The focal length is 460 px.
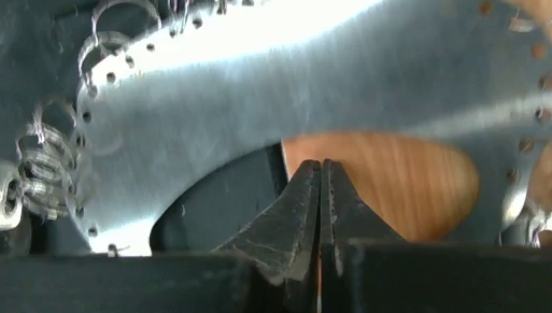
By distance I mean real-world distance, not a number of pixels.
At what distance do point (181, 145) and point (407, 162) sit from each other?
0.077 meters

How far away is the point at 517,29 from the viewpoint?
0.407 ft

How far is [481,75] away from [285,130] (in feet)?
0.208

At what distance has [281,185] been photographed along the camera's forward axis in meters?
0.160

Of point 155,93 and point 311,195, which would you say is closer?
point 311,195

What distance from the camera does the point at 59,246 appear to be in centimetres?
19.2

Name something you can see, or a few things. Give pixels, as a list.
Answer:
- keyring (321, 88)

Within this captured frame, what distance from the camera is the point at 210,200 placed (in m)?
0.168

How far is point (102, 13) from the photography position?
0.564 feet

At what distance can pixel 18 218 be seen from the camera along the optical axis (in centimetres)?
19.1

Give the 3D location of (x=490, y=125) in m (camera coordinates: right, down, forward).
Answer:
(0.063, -0.009, 0.131)

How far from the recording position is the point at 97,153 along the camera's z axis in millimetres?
174

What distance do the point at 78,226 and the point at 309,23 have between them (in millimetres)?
114

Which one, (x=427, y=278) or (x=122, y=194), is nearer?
(x=427, y=278)

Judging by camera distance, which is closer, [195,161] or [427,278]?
[427,278]

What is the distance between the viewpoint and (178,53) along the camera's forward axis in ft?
0.518

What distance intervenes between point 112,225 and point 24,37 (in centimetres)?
8.1

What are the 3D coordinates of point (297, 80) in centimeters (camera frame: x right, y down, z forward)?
(0.7, -2.5, 14.8)
